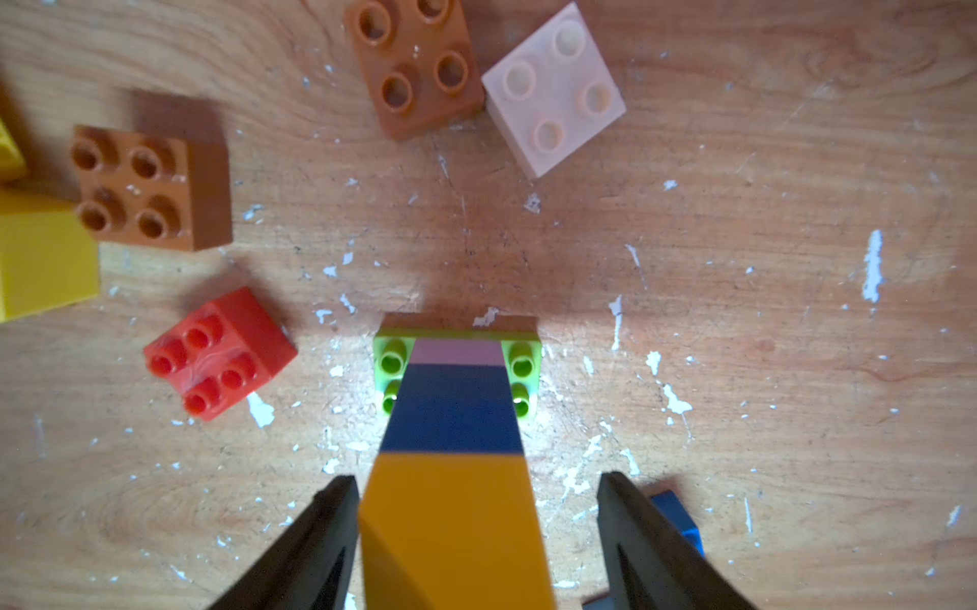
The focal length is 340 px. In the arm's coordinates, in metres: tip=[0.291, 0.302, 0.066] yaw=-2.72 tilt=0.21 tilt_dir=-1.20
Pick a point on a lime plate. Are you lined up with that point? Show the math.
Lime plate: pixel (391, 365)
Spot straight below the gripper: (478, 392)
Error right in the picture ≈ -0.033 m
Error up in the picture ≈ 0.017 m
Picture right, in the arm's axes = (cos(yaw), sin(yaw)) = (cos(-2.72), sin(-2.72)) = (-0.912, -0.409)
Picture up, in the arm's axes = (-sin(yaw), cos(yaw)) = (0.409, -0.912)
Move = error right × picture right + error up × picture up = -0.033 × (-0.912, -0.409) + 0.017 × (0.409, -0.912) = (0.037, -0.002) m
New position = tip + move = (0.291, 0.302) + (0.037, -0.002) = (0.328, 0.300) m
Distance to move = √(0.037² + (-0.002)²) = 0.037 m
Lined up (within 0.02 m)? 0.037 ≥ 0.02, so no
